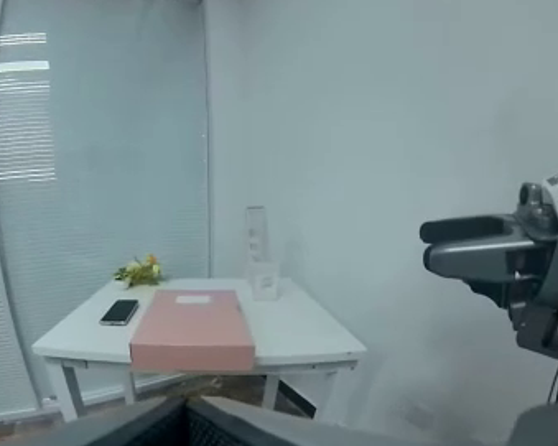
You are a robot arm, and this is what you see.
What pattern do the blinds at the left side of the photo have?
They have thin horizontal lines formed by their slats.
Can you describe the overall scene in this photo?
A white table stands in the corner of a pale room, with a pink box, a phone, a small bunch of yellow and white flowers and a clear container on it. Blinds cover the left side, and a dark robotic gripper reaches in from the right. More dark equipment shows along the bottom edge.
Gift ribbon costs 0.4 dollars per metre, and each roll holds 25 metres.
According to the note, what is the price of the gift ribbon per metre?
0.4 dollars
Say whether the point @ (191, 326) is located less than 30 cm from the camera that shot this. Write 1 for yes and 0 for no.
0
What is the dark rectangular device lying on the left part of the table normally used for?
It looks like a smartphone, which is normally used for calls, messages and apps.
